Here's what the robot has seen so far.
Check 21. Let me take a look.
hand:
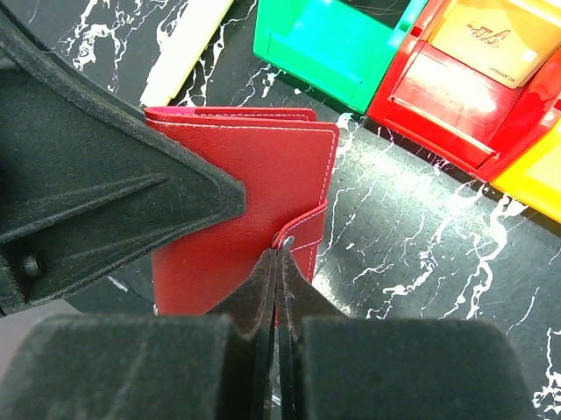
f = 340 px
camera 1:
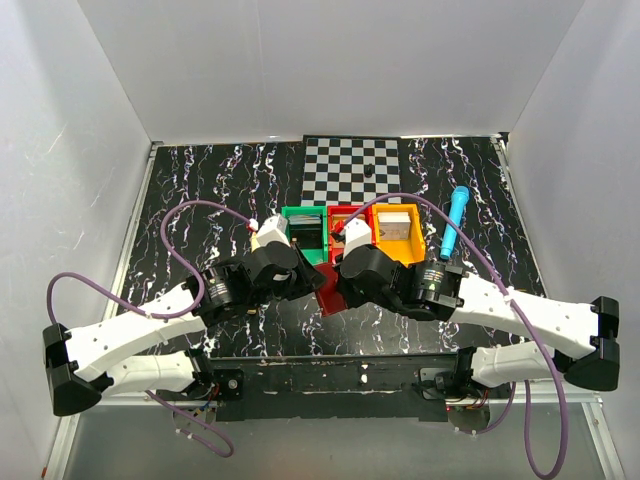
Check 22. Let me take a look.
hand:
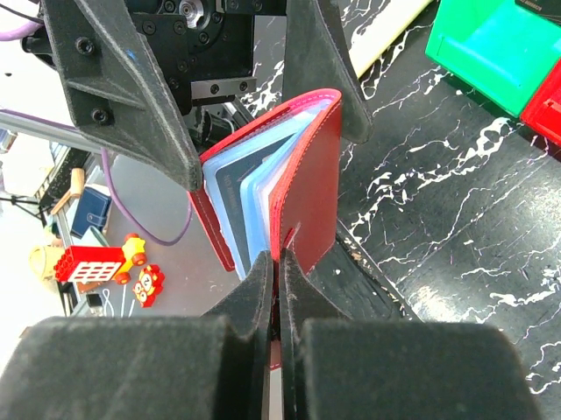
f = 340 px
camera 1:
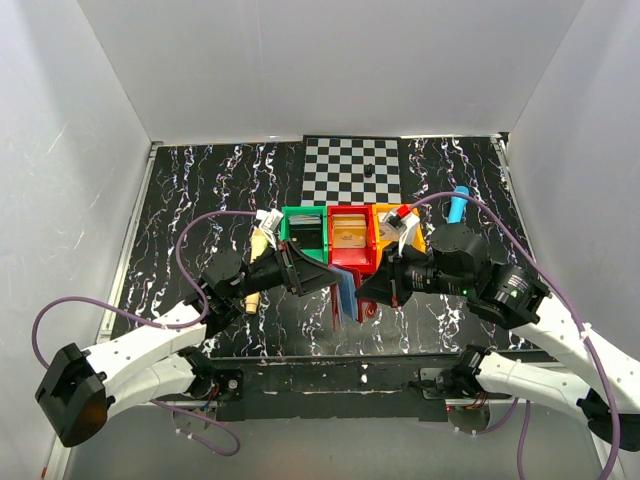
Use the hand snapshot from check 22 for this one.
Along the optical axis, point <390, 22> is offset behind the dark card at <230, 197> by 260 mm.
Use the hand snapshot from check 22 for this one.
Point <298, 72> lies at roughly 197 mm from the camera.
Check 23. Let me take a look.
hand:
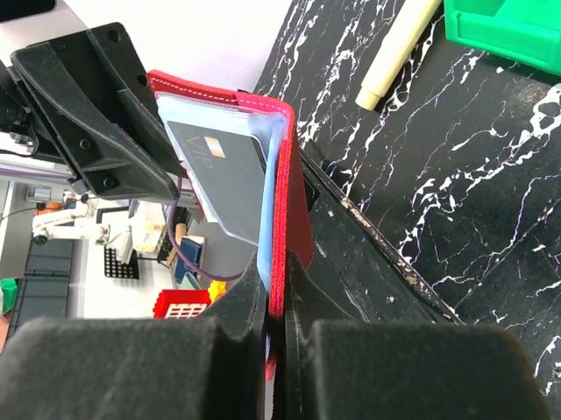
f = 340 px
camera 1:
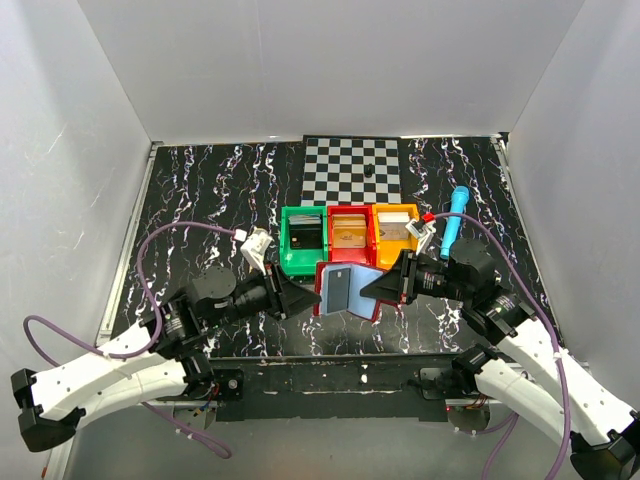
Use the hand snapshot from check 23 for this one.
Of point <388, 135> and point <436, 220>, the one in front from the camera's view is point <436, 220>.
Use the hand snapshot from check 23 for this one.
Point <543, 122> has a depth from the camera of 274 mm.
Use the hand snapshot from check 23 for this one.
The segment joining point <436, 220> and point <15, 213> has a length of 979 mm.
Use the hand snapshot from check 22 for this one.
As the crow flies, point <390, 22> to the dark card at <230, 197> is 371 mm.
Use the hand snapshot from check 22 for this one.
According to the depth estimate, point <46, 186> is 914 mm from the camera.
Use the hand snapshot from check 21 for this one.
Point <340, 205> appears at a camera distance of 340 mm.
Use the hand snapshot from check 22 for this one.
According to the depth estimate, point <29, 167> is 874 mm from the camera.
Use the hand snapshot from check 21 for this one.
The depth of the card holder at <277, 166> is 140 mm.
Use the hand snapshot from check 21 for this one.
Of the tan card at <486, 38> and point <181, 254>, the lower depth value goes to point <181, 254>.
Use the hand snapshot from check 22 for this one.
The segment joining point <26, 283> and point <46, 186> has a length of 1834 mm.
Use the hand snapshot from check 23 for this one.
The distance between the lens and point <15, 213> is 861 mm.
